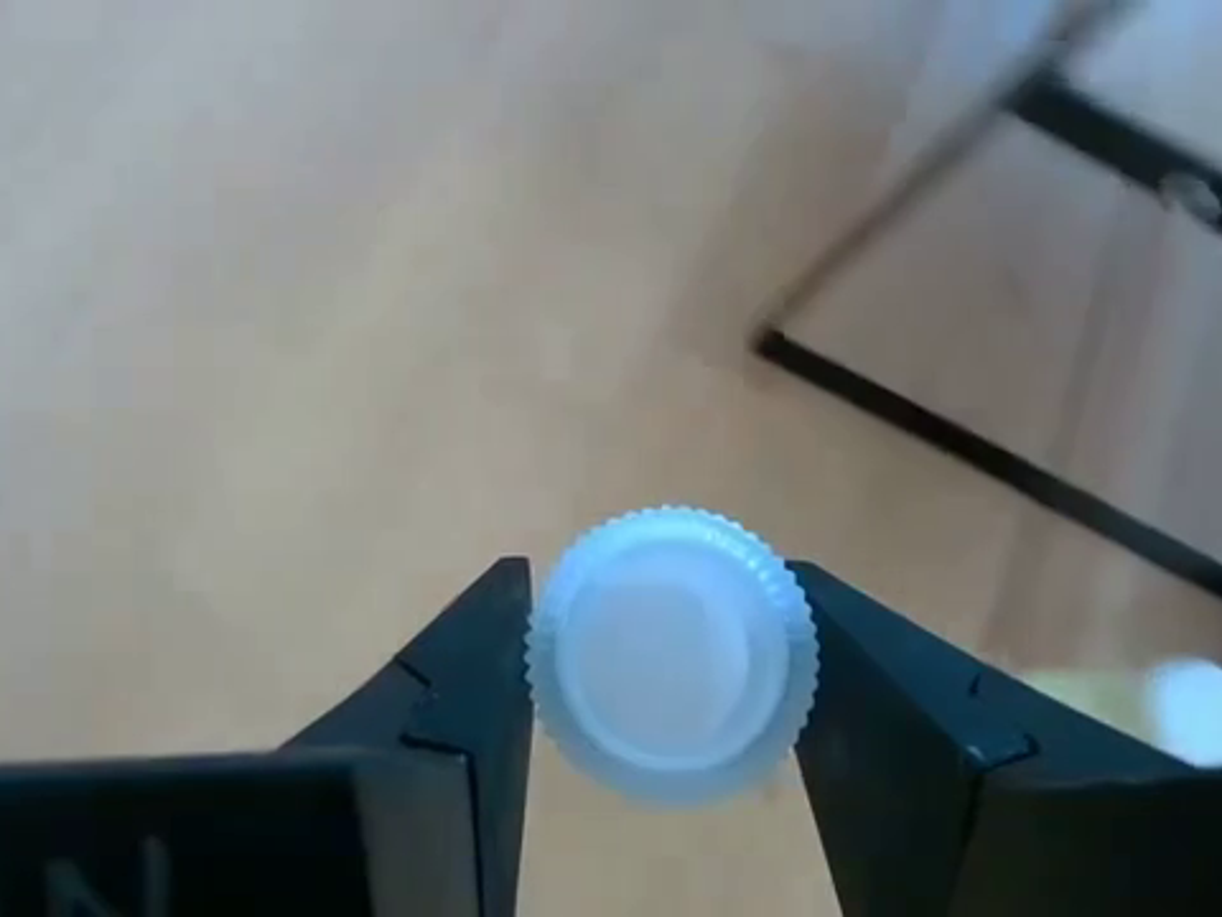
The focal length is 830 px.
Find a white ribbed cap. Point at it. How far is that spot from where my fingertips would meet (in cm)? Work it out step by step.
Where the fingertips would meet: at (664, 610), depth ≈ 11.0 cm
White ribbed cap: at (673, 645), depth ≈ 8.8 cm
Forward = object depth - fingertip depth = 8.8 - 11.0 = -2.2 cm
Right of the fingertips ≈ -0.1 cm
Down from the fingertips ≈ 0.0 cm
Total distance = √(forward² + right² + down²) = √((-2.2)² + (-0.1)² + 0.0²) = 2.2 cm
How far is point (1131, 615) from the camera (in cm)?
28.5
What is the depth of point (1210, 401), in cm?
31.1
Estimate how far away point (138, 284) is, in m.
0.249
